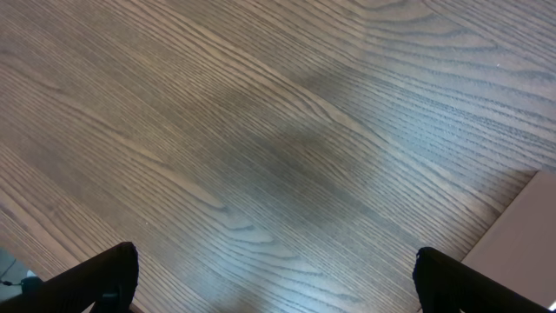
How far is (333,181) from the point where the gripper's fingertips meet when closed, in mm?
217

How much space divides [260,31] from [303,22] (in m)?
0.048

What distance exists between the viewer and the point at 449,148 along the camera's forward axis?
276 mm

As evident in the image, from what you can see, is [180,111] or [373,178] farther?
[180,111]

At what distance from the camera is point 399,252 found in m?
0.296

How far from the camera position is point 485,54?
0.263m

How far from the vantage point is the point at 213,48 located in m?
0.320

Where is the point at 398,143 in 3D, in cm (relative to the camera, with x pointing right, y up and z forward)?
(12.1, 1.4, 28.6)

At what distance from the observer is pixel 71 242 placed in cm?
39.1

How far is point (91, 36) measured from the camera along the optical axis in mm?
354

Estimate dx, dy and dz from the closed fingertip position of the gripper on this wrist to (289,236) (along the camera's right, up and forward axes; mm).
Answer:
(13, -55, 226)

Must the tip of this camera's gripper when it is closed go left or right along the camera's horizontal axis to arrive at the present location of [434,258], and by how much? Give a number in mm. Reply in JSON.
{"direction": "right", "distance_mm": 48}

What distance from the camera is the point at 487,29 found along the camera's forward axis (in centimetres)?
26.0

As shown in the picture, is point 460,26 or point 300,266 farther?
point 300,266

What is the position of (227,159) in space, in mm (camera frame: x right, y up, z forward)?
(-61, -2, 329)

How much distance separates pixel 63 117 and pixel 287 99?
30.5 centimetres

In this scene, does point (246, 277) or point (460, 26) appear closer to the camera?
point (460, 26)

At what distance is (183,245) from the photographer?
352mm

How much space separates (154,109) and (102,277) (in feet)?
0.987

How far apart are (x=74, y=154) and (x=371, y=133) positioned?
381mm

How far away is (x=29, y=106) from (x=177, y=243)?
28.3 cm

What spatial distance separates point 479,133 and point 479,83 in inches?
1.85

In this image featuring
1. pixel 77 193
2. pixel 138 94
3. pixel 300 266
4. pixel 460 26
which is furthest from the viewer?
pixel 77 193

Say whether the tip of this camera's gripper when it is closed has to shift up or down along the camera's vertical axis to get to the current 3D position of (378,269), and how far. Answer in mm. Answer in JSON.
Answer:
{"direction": "down", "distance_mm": 86}

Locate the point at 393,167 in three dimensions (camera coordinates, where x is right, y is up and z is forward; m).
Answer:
(0.118, -0.010, 0.289)

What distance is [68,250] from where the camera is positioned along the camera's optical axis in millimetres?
394

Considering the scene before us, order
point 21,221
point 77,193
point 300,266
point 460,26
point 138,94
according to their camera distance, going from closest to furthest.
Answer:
point 460,26
point 300,266
point 138,94
point 77,193
point 21,221
